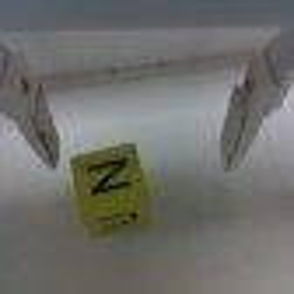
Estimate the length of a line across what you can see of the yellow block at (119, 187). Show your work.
True size ~ 3.2 cm
Edges: (79, 197), (144, 181)
Size in the image = sqrt((144 - 79)**2 + (197 - 181)**2) = 67 px
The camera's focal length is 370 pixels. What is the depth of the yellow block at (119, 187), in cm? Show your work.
Distance from the camera = focal length * true size / size in the image = 370 * 3.2 / 67 = 17.7 cm
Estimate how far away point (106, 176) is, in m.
0.181
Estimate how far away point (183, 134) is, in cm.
23.2
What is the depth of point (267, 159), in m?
0.222
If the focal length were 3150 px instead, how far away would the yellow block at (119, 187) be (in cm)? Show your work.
Distance from the camera = focal length * true size / size in the image = 3150 * 3.2 / 67 = 150.4 cm
